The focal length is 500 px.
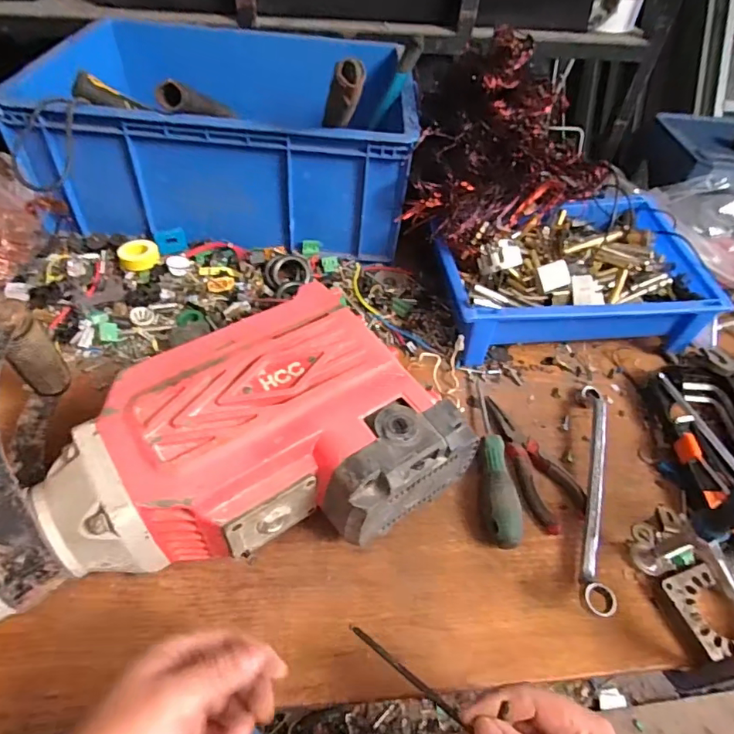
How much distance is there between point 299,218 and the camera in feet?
2.115

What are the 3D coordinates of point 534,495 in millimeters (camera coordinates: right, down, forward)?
(163, 125, 484)

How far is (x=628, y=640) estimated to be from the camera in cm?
41.1

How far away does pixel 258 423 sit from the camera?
0.378 m

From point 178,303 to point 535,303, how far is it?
1.386 feet

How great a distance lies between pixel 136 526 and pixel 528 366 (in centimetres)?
45.6

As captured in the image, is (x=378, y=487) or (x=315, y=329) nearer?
(x=378, y=487)

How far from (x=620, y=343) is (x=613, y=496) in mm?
217

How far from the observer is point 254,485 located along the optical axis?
1.205 feet

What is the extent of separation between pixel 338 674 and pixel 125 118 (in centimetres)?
59.0

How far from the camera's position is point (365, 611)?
40.4cm

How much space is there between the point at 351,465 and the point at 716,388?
0.463 metres

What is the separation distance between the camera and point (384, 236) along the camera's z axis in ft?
2.176

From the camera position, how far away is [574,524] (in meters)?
0.470

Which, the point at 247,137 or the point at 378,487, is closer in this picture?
the point at 378,487

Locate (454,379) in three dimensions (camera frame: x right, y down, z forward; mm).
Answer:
(102, 15, 578)

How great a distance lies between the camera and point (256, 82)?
2.882 ft

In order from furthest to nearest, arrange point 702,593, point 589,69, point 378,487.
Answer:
point 589,69, point 702,593, point 378,487

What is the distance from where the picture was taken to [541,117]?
589mm

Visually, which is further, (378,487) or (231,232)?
(231,232)

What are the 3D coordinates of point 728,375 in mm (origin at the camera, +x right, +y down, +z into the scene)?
(421, 10, 579)

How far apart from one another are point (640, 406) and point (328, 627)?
1.393 feet

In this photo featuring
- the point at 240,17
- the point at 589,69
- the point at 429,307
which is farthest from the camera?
the point at 589,69
